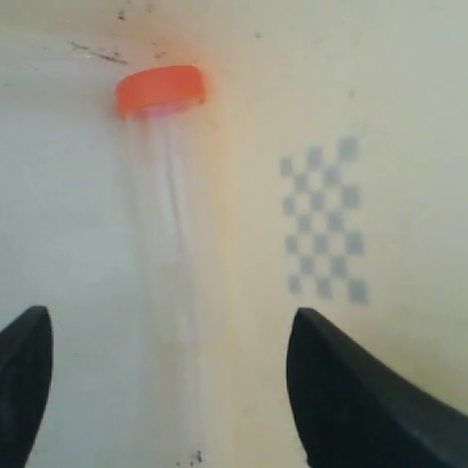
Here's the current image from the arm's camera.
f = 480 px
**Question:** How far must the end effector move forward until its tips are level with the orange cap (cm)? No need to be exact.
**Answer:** around 9 centimeters

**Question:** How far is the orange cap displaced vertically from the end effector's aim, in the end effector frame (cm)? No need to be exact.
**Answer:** 5 centimeters up

